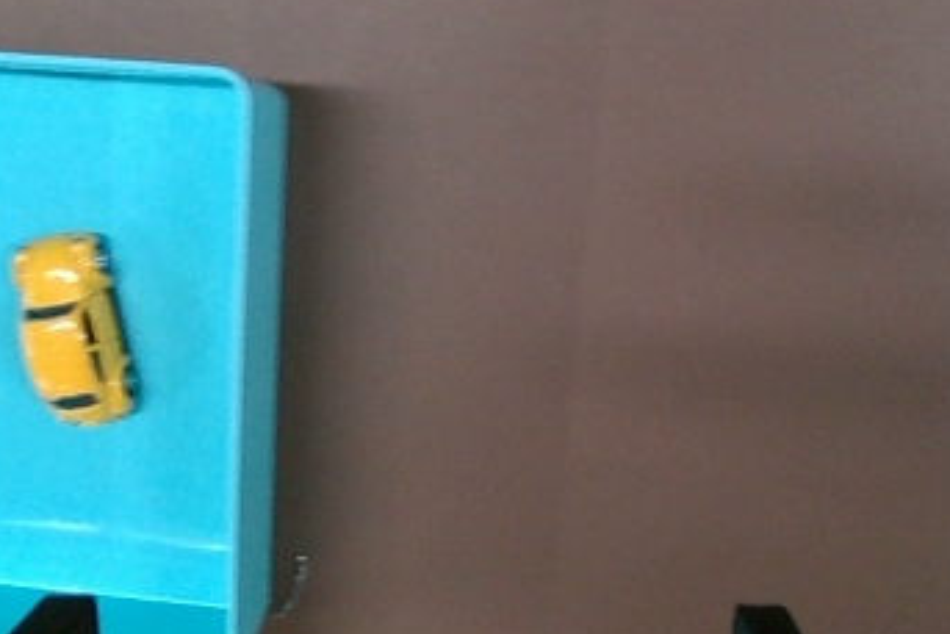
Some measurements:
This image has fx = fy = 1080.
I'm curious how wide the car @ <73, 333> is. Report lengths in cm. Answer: The car @ <73, 333> has a width of 5.0 cm.
